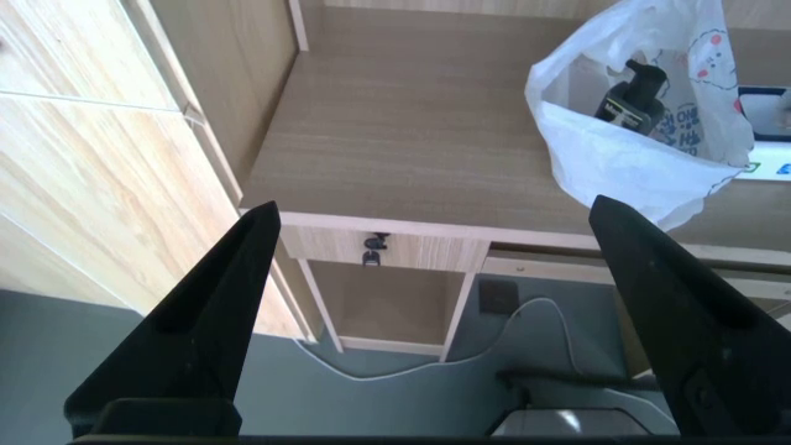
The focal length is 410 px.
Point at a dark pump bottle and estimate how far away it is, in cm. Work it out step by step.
Position in the image: (630, 109)
Edges: (613, 87), (663, 105)
Apparent span = √((663 - 613)² + (105 - 87)²) = 53 px
True span ≈ 5.7 cm
Depth = focal length · true span / apparent span = 410 · 5.7 / 53 = 44.1 cm
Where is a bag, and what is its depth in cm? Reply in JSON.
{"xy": [658, 171], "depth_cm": 43.1}
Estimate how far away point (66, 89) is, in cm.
43.6
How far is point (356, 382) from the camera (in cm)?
107.8
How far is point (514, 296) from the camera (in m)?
1.203
